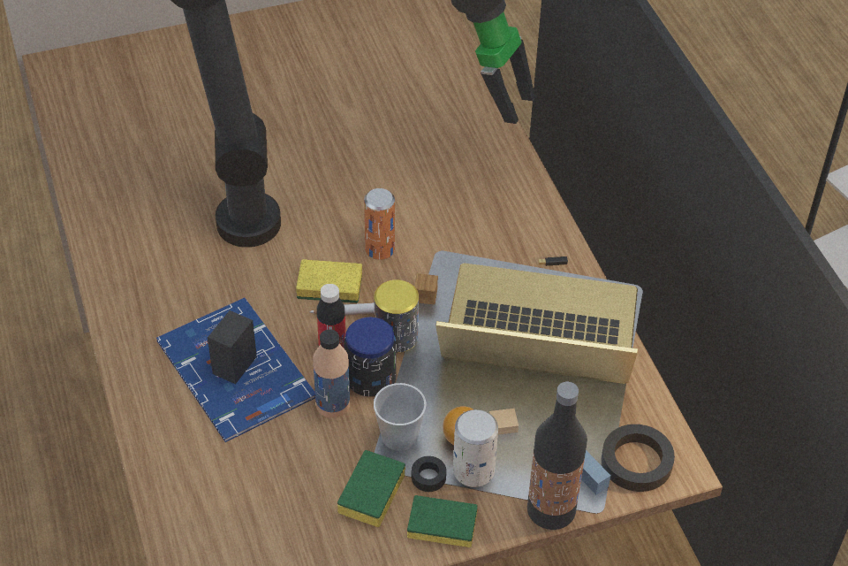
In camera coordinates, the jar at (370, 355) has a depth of 2.40 metres.
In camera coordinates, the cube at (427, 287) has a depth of 2.59 metres.
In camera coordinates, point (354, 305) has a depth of 2.59 metres.
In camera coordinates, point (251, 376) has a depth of 2.50 metres.
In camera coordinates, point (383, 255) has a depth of 2.67 metres.
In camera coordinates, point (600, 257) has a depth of 3.44 metres.
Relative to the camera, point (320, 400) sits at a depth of 2.43 metres.
